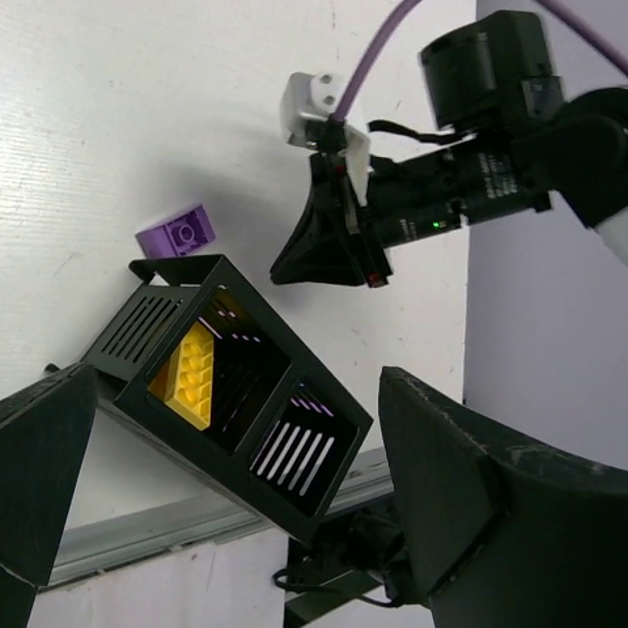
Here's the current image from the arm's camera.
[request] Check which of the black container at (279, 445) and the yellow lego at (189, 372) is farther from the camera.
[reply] black container
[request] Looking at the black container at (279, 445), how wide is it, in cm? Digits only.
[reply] 10.8
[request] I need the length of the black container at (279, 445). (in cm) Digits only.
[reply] 20.5
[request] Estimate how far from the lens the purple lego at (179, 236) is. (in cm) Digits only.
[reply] 40.9
